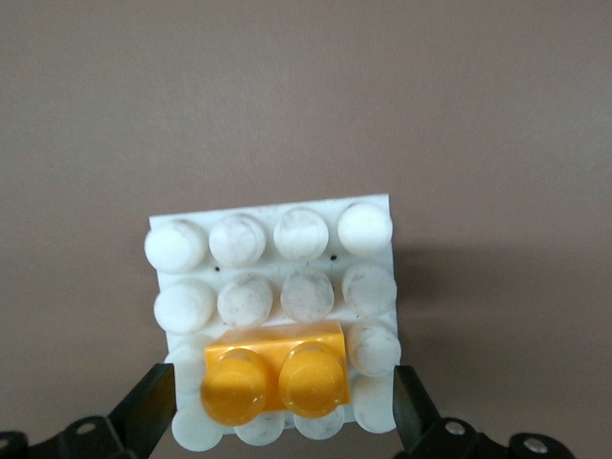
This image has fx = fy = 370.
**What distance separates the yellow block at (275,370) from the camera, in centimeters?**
16.3 centimeters

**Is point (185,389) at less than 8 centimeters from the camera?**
no

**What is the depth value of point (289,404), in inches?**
5.8 inches

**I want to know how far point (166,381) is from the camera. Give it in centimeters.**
14.2 centimeters

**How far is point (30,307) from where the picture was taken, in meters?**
0.206 meters

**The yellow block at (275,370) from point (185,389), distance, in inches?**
2.4 inches

